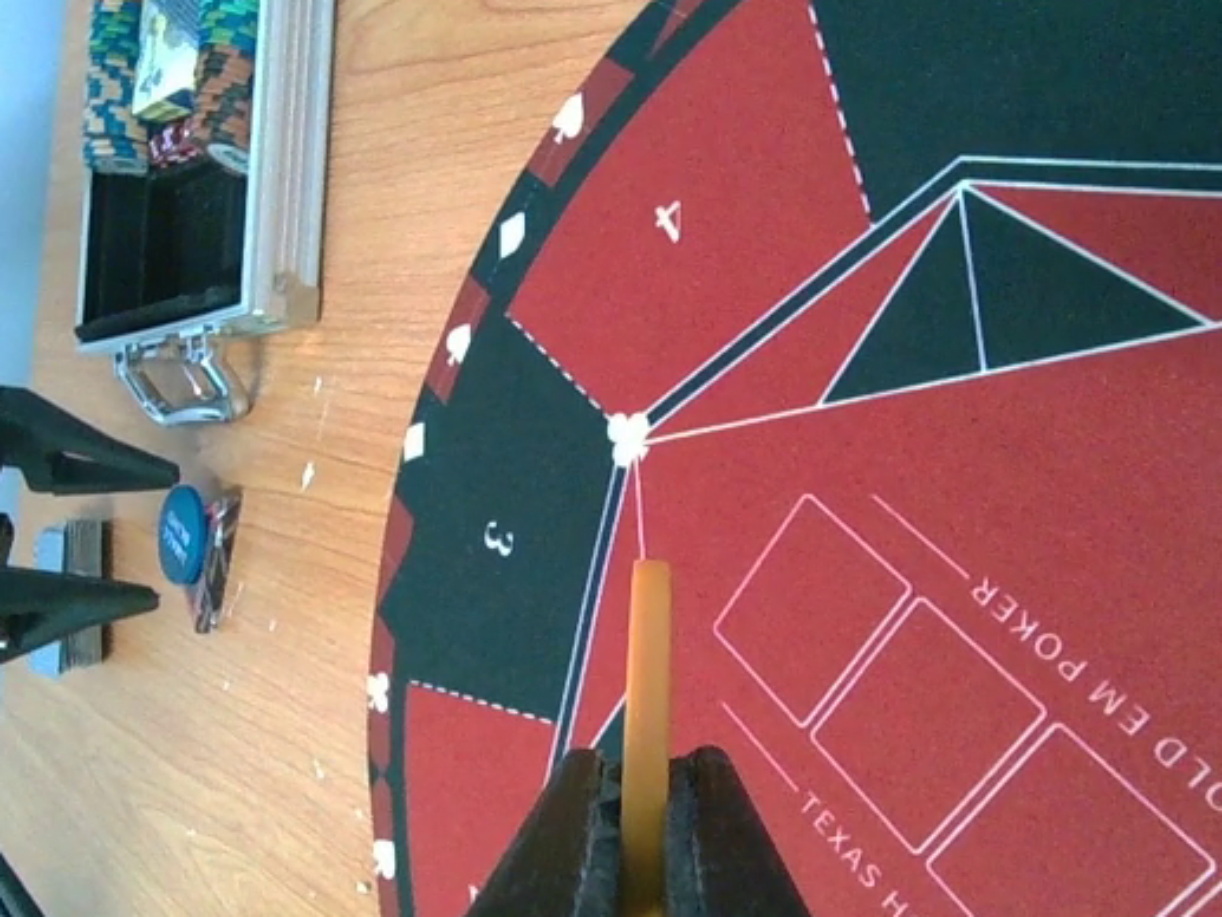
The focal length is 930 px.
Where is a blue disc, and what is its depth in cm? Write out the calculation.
Location: (183, 516)
Endpoints: (183, 485), (183, 584)
Apparent size = 584 - 485 = 99 px
Actual size ~ 4.7 cm
Distance from the camera = focal length * actual size / apparent size = 930 * 4.7 / 99 = 44.2 cm
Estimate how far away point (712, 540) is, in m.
0.243
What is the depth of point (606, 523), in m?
0.270
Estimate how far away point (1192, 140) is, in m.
0.172
